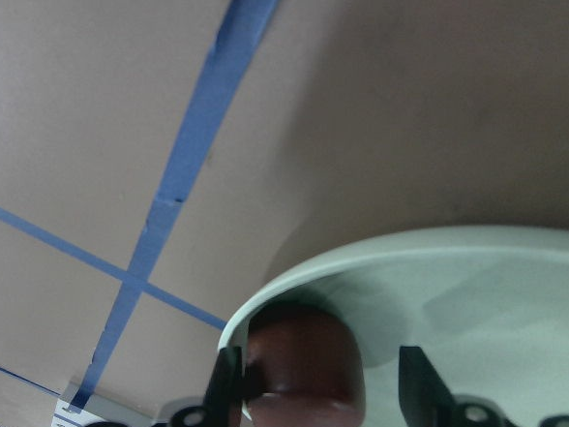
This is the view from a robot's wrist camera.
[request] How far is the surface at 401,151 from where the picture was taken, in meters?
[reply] 0.115 m
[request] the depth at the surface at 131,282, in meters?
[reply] 0.200 m
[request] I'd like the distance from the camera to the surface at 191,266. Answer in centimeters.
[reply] 17.8 cm
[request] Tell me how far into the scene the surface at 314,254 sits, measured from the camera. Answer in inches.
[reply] 6.0 in
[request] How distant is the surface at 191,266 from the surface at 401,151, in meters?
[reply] 0.099 m
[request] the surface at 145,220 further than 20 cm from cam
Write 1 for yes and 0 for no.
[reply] 0
